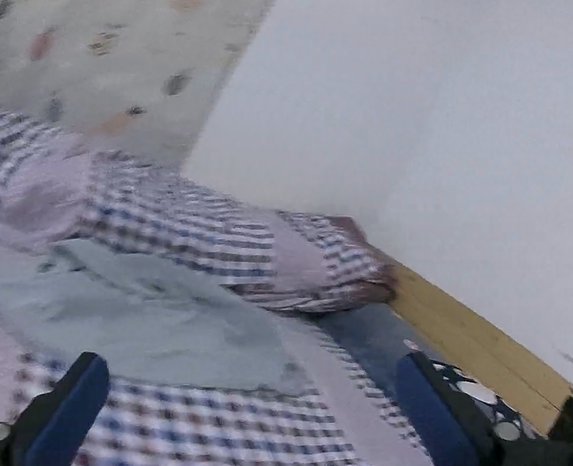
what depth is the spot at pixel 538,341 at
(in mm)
Roughly 1059 millimeters.
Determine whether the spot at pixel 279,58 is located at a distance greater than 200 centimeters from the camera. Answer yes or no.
no
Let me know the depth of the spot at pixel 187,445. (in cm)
About 47.2 centimeters.
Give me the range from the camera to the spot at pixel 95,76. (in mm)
The spot at pixel 95,76 sits about 1114 millimeters away.
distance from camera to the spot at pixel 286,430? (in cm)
It's about 65.4 centimeters away.
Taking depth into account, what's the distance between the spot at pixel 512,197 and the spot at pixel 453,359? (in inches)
~29.1 inches
